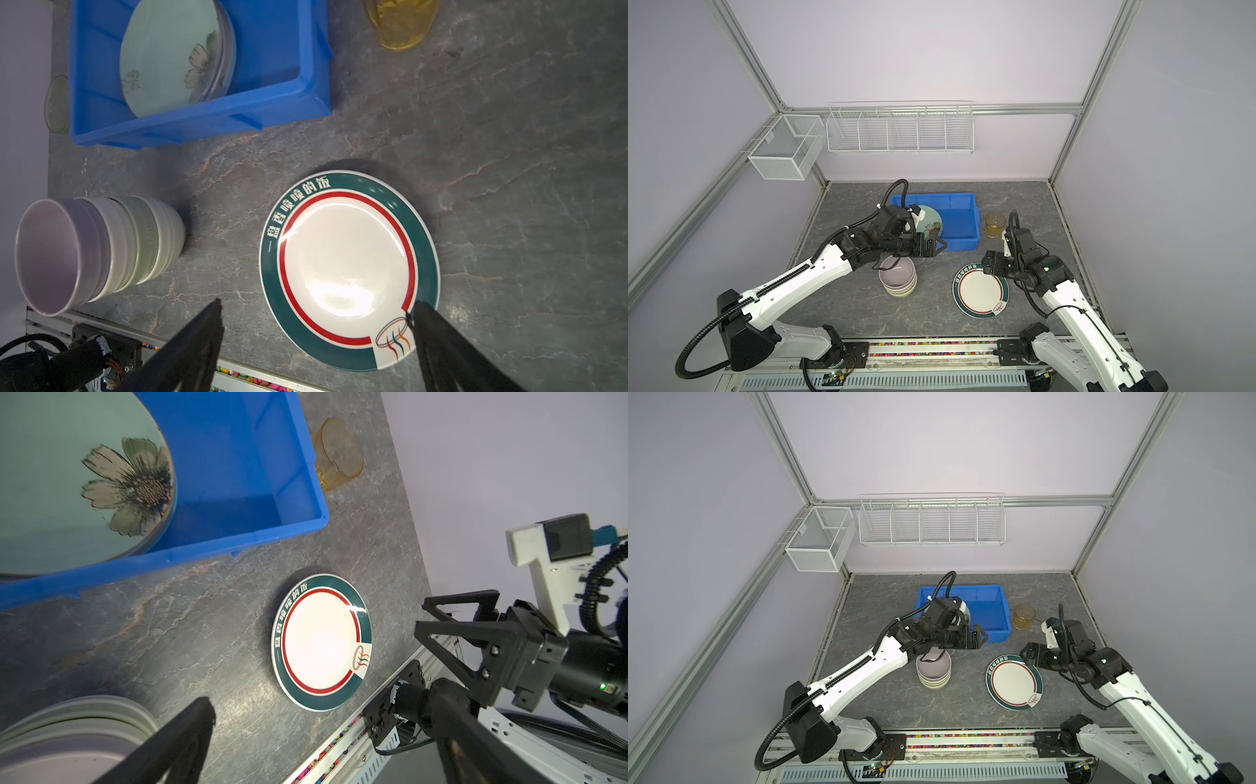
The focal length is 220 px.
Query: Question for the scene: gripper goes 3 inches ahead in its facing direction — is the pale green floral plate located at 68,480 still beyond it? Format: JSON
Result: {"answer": true}
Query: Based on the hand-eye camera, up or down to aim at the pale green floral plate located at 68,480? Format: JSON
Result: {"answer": "up"}
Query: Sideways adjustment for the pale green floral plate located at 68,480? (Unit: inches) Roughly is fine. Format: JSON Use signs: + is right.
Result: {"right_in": -9}
